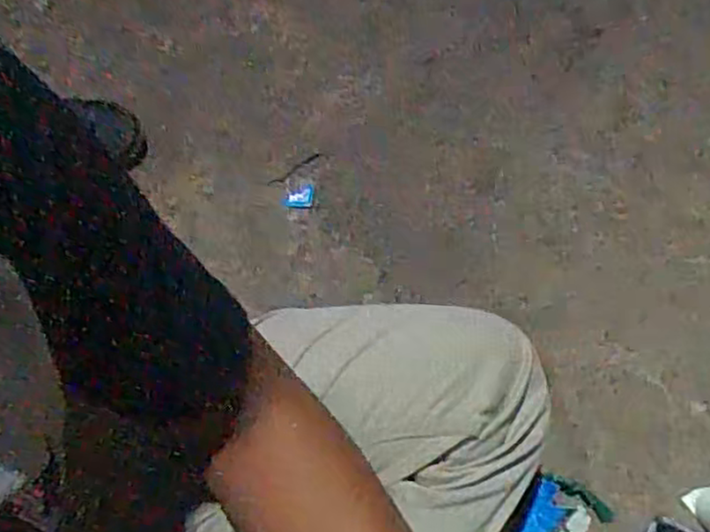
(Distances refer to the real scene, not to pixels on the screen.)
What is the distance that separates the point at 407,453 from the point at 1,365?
249 millimetres

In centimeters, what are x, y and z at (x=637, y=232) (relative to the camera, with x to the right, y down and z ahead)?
(30.1, -3.6, 75.3)

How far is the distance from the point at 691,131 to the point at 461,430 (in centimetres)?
54.8

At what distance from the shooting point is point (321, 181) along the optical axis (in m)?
0.782

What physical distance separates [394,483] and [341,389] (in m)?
0.069

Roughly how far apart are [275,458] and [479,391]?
0.140 m

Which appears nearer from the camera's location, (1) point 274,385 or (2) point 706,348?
(1) point 274,385

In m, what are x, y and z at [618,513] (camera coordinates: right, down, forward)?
(0.220, 0.206, 0.590)

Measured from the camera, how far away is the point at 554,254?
0.749 metres

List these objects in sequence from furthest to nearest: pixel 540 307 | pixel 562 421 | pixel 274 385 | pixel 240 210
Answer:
1. pixel 240 210
2. pixel 540 307
3. pixel 562 421
4. pixel 274 385

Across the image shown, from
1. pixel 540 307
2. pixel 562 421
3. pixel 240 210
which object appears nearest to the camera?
pixel 562 421

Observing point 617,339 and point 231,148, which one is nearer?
point 617,339

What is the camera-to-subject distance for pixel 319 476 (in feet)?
1.423

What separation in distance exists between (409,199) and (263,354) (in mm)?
380

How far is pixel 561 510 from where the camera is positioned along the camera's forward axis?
574 millimetres

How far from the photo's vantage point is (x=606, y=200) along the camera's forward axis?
77.1cm

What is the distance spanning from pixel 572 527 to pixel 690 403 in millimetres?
185

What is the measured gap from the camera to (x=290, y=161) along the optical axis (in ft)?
2.598

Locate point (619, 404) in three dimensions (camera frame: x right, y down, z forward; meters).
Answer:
(0.247, 0.129, 0.658)

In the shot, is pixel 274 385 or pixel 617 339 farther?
pixel 617 339

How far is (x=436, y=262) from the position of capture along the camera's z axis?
0.752 m

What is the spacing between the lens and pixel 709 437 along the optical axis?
639 mm

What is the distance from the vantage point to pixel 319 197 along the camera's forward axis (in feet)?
2.567
